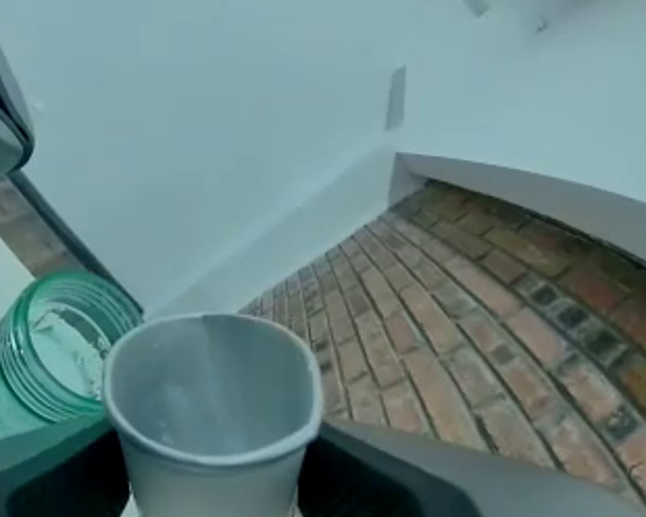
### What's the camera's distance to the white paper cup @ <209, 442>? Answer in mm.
approx. 99 mm

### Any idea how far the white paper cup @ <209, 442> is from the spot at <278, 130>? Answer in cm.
approx. 122.4 cm

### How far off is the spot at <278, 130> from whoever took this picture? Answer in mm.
approx. 1179 mm

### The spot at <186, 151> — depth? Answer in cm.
approx. 114.9 cm

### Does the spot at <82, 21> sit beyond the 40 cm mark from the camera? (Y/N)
Y

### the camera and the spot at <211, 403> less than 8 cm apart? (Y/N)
N

